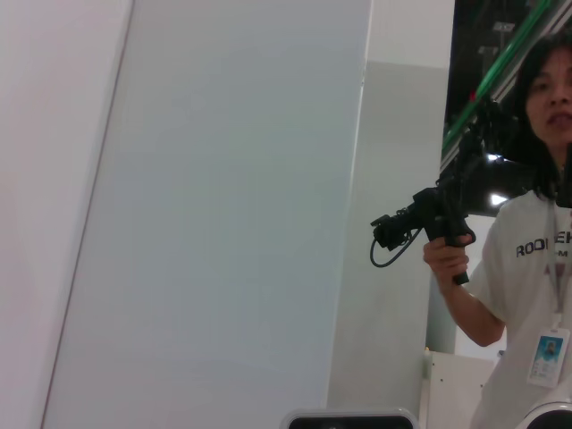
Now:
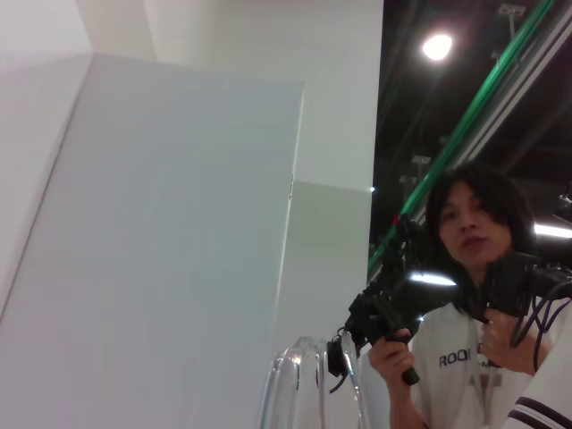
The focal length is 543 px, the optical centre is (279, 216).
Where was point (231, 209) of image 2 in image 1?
[300, 99]
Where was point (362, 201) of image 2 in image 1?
[438, 80]
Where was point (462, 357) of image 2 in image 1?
[539, 247]
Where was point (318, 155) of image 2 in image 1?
[391, 30]
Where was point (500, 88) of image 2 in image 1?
out of view
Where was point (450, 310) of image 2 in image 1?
[530, 198]
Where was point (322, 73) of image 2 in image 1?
out of view
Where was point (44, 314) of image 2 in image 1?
[125, 207]
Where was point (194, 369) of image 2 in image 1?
[268, 259]
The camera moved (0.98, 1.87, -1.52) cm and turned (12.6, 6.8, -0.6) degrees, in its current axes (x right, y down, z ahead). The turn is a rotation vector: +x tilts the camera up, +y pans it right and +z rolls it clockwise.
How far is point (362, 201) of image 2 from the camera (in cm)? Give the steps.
Match in image 1: (438, 80)
Lens distortion: small
Without the rotation = (438, 80) rotated by (-12.6, -6.8, 0.6) degrees = (367, 205)
Disparity in x = 367 - 362 = 5 px, too small to triangulate
Estimated depth ≈ 206.9 cm
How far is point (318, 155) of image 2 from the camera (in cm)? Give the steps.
Match in image 1: (391, 30)
Lens distortion: small
Without the rotation = (391, 30) rotated by (-12.6, -6.8, 0.6) degrees = (322, 159)
Disparity in x = 322 - 318 = 4 px, too small to triangulate
Estimated depth ≈ 211.8 cm
